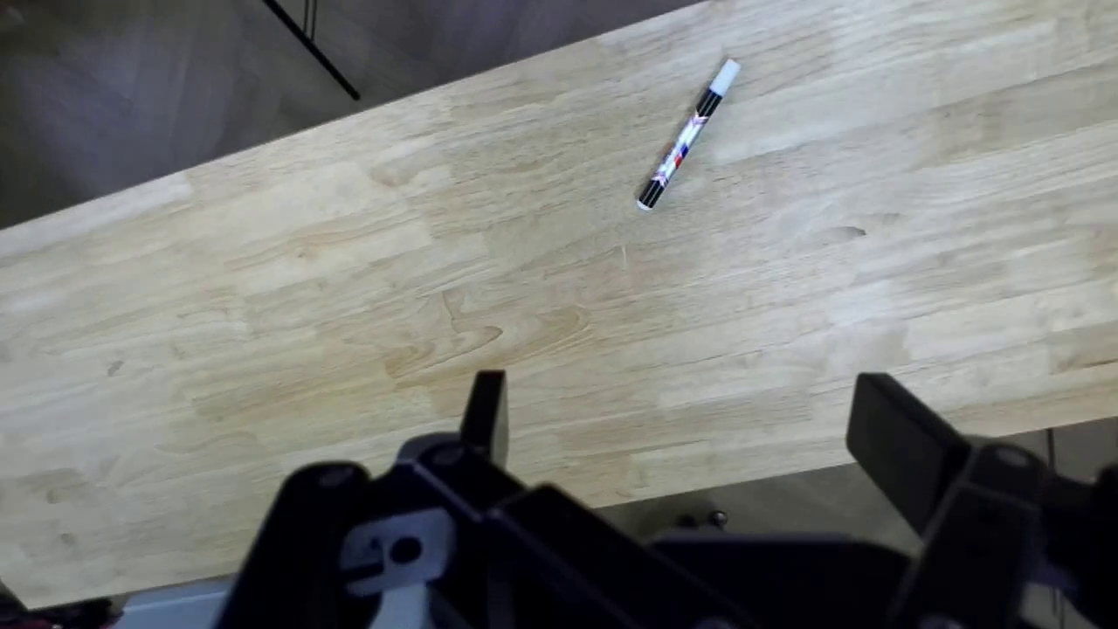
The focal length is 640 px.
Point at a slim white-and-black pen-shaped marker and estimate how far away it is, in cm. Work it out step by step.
Pixel: (650, 195)
Endpoints: (641, 209), (735, 62)
Size in the image = sqrt((735 - 641)**2 + (209 - 62)**2) = 174 px
True size ~ 14.7 cm
Distance = focal length * true size / size in the image = 640 * 14.7 / 174 = 54.1 cm
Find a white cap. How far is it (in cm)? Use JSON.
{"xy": [731, 66], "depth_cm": 54.2}
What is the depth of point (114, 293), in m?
0.710
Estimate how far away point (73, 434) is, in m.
0.811
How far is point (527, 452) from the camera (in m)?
0.761
